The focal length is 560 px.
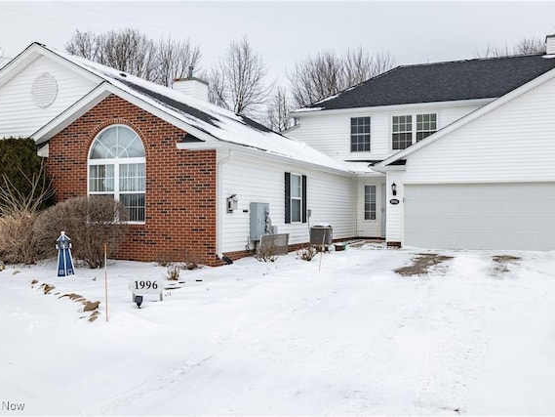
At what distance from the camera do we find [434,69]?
2546 cm

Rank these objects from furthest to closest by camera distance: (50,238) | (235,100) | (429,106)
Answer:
(235,100), (429,106), (50,238)

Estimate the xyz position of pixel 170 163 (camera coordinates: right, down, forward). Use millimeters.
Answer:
(-2486, -1040, 13098)

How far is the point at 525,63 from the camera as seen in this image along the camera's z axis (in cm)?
2353

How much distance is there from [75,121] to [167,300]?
7434 mm

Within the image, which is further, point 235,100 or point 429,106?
point 235,100

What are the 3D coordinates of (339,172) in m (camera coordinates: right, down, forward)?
(2.19, -1.27, 19.83)

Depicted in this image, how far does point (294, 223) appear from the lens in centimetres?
1715

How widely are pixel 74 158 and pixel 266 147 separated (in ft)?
16.5

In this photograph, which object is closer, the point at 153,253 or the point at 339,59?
the point at 153,253

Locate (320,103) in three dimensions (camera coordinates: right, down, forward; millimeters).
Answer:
(1869, -4588, 24564)

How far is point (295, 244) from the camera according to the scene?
17262 mm

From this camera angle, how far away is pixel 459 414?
178 inches

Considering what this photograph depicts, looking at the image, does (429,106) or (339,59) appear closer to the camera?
(429,106)

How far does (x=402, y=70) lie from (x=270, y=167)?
43.7ft

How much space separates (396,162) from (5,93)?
11.8 meters

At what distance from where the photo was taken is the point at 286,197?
1656cm

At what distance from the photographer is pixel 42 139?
1445cm

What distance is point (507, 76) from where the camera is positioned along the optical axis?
22616mm

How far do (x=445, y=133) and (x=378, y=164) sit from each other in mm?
2174

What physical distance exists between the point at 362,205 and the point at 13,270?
13.7 metres

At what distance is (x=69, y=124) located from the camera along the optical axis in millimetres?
14244

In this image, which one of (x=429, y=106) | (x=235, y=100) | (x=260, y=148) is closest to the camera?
(x=260, y=148)
